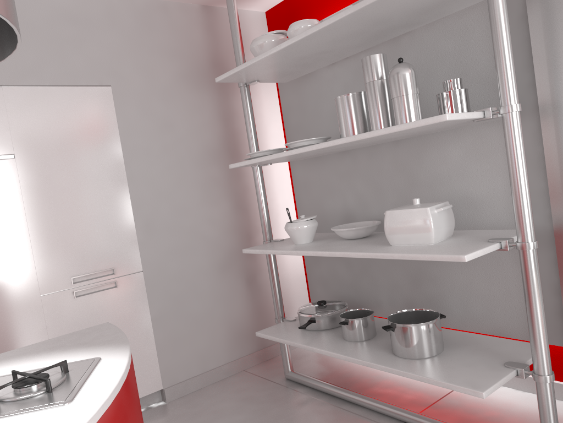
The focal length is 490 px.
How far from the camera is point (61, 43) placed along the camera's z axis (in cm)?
285

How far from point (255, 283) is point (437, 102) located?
204cm

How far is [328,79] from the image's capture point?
2.94 metres

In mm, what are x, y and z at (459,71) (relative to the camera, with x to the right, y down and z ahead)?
(832, -653, 2274)

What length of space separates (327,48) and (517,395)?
2044 mm

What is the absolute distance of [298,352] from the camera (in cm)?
367

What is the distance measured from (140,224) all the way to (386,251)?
1.68m

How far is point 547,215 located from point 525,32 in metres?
0.76

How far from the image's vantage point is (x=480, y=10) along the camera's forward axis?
2152 mm

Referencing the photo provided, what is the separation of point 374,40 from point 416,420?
6.19 feet

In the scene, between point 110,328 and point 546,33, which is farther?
point 546,33

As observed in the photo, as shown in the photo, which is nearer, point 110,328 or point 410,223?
point 110,328

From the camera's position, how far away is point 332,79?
292cm

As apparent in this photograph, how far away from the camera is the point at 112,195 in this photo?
9.82 feet

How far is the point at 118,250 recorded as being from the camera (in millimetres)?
2998

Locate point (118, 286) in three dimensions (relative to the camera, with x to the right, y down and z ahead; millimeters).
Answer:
(-999, 457, 2988)

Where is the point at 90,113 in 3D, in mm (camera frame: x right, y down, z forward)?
(-1150, -587, 2934)

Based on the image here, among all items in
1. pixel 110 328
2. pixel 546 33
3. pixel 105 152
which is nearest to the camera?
pixel 110 328

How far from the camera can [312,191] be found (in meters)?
3.22

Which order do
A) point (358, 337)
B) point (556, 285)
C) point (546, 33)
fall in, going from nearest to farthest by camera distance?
point (546, 33) → point (556, 285) → point (358, 337)

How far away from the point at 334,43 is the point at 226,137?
1.32 metres

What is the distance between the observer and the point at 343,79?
9.35ft

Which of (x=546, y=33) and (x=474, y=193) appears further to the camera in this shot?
(x=474, y=193)
